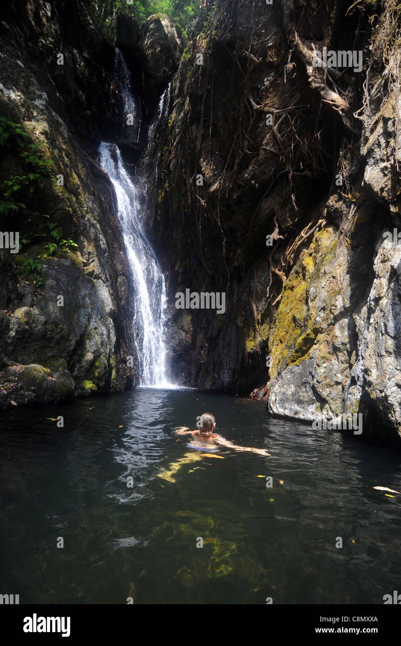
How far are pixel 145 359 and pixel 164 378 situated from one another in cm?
155

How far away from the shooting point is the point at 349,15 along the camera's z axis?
27.2 feet

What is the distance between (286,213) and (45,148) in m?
8.17

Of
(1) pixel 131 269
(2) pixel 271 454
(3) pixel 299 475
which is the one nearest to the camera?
(3) pixel 299 475

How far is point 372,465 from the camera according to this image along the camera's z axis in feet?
16.5

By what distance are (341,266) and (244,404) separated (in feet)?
17.1

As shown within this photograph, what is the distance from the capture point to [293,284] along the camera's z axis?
408 inches

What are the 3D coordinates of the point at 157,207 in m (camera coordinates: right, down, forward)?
(-2.21, -6.01, 18.20)

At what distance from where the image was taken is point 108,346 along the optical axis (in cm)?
1202

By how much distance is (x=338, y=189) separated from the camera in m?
8.88

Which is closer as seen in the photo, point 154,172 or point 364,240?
point 364,240

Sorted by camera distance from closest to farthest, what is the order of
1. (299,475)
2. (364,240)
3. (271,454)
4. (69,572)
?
1. (69,572)
2. (299,475)
3. (271,454)
4. (364,240)

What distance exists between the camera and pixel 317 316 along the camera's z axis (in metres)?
8.28

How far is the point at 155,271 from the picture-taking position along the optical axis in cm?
1820

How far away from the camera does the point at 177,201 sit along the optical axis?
16.4 metres

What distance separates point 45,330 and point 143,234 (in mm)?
10313

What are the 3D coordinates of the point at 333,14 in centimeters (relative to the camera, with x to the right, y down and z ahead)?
(332, -772, 878)

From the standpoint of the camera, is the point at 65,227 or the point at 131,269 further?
the point at 131,269

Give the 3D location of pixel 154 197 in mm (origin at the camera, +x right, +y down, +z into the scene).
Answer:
(-2384, -6555, 18391)

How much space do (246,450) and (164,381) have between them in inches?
462

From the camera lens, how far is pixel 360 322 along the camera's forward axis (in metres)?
7.06

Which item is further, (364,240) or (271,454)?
(364,240)

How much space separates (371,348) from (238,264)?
8184mm
